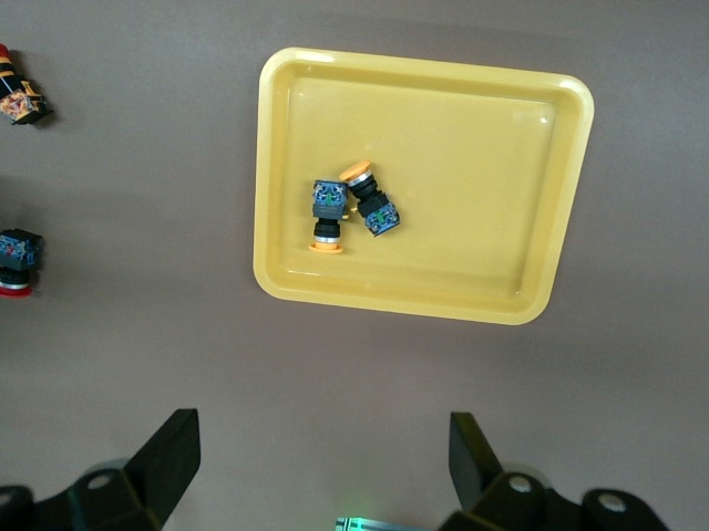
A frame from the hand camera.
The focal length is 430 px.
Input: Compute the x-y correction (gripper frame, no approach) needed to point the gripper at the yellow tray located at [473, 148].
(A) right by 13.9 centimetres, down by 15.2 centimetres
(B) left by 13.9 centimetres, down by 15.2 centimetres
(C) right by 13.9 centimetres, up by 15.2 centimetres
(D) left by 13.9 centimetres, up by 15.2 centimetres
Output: C
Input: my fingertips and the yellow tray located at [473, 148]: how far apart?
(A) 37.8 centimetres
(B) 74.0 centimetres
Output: A
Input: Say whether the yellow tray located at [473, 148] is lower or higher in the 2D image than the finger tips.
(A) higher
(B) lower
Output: A
